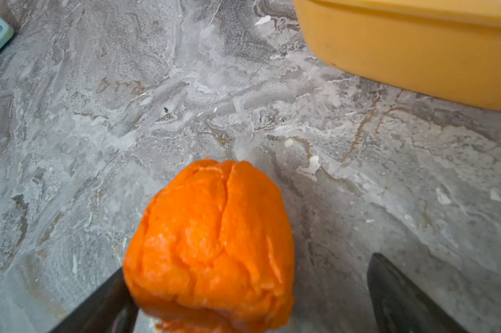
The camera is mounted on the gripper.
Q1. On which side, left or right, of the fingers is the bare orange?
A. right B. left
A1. B

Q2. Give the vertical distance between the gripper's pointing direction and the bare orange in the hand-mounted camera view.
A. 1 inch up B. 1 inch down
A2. A

